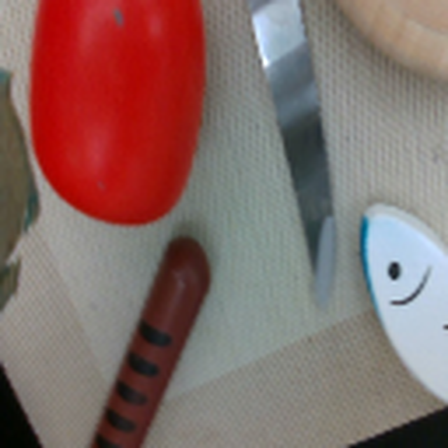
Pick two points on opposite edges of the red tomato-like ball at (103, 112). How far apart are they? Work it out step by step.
Physical size ≈ 4.6 cm
Opposite edges: (33, 112), (201, 112)
Size in the image = 201 − 33 = 168 px
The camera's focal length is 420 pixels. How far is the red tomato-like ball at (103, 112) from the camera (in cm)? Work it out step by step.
Depth = focal length × physical size ÷ size in the image = 420 × 4.6 ÷ 168 = 11.5 cm
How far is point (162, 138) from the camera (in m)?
0.120
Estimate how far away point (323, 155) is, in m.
0.146
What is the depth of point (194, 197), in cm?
15.7
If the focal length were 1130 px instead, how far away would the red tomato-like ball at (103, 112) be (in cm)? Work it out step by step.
Depth = focal length × physical size ÷ size in the image = 1130 × 4.6 ÷ 168 = 30.9 cm
